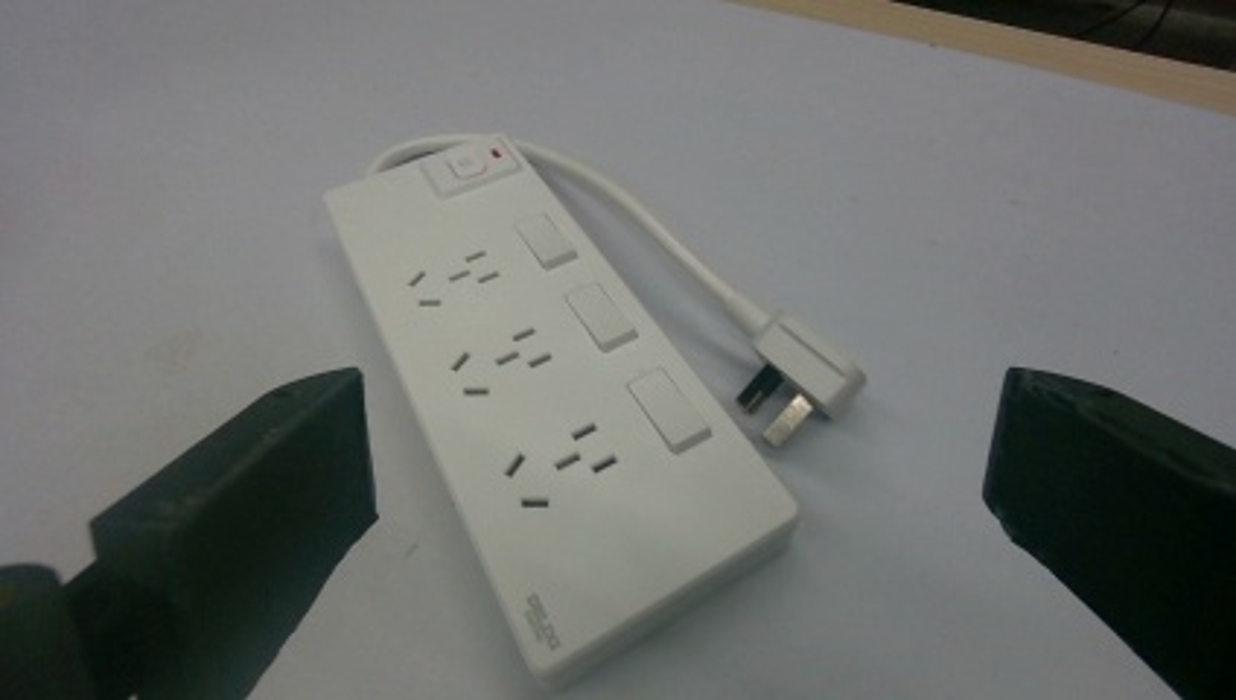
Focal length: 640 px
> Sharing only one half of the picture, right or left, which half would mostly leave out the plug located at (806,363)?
Left.
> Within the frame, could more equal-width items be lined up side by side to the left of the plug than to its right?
Yes.
